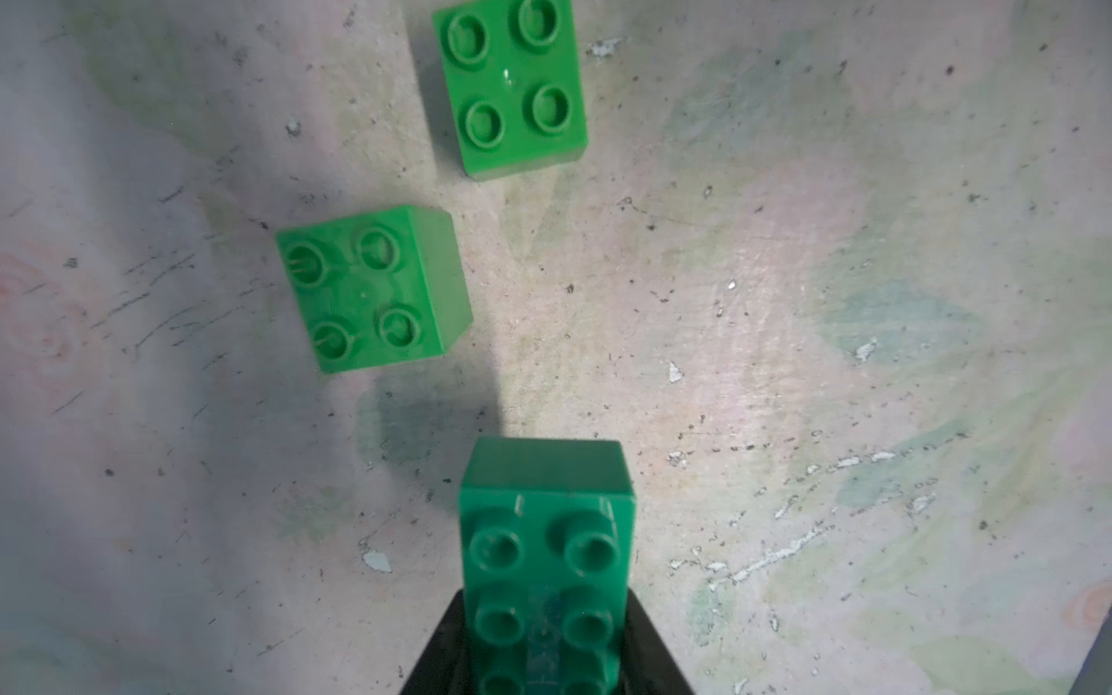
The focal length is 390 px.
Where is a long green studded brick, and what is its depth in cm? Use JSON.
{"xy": [546, 493], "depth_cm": 7.0}
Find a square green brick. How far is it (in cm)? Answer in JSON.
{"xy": [372, 269], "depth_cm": 8.2}
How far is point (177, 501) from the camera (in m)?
0.149
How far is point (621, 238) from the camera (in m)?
0.117
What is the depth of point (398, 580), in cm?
16.0
